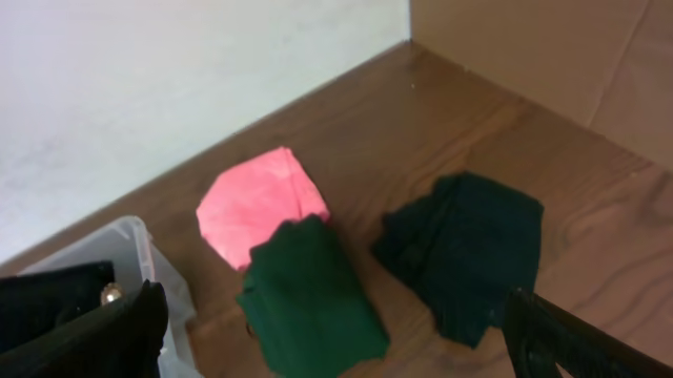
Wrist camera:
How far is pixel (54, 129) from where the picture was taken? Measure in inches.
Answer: 20.2 in
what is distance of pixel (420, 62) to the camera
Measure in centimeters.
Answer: 71.4 cm
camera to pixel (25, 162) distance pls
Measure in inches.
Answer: 20.4 in
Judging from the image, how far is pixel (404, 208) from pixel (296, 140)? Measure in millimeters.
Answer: 255 mm
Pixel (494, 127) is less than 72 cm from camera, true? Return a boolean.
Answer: true
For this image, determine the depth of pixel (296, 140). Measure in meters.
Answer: 0.640 m
